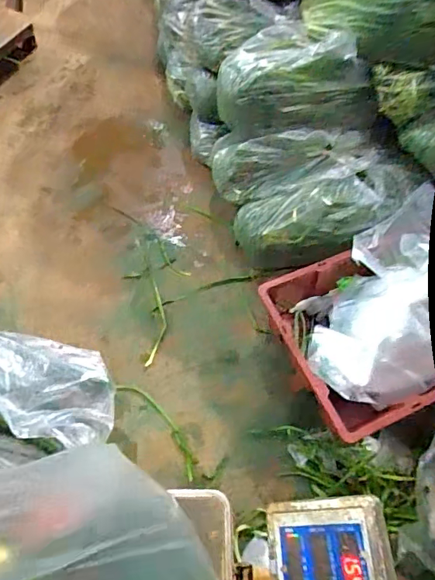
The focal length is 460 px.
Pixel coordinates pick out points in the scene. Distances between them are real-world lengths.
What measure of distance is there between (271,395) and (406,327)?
30.9 cm

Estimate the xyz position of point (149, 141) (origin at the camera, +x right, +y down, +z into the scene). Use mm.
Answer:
(-194, -427, 1312)

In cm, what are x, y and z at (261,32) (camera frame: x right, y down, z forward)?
(10.2, -60.5, 107.5)

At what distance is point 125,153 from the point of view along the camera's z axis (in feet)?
4.191

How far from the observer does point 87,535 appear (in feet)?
1.534

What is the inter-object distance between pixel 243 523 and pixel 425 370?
0.473 metres

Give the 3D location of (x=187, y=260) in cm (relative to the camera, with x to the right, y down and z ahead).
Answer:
(-7.5, -7.3, 113.8)

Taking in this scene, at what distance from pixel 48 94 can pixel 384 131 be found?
1.046 meters

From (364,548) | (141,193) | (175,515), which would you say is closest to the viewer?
(364,548)

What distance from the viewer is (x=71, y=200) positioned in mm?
1210

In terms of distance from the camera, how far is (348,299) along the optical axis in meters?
1.011

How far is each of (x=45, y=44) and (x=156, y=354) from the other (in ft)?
3.799

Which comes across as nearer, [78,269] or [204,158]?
[78,269]

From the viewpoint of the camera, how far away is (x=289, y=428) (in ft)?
3.076

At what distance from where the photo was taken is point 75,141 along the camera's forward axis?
1278 mm

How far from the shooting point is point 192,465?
2.946 ft

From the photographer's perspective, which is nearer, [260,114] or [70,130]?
[260,114]

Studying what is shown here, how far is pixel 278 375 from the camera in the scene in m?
1.005

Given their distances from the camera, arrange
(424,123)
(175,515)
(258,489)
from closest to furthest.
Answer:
(175,515) → (258,489) → (424,123)

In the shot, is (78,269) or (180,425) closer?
(180,425)

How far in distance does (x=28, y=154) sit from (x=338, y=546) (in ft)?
3.884

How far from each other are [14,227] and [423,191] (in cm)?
98.5

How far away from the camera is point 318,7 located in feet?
3.539
